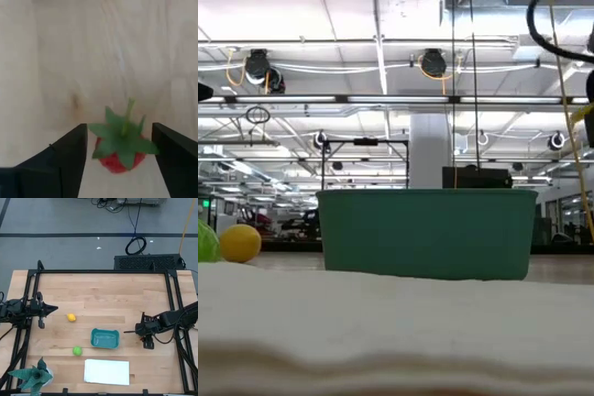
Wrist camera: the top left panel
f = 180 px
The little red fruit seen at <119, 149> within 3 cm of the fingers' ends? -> yes
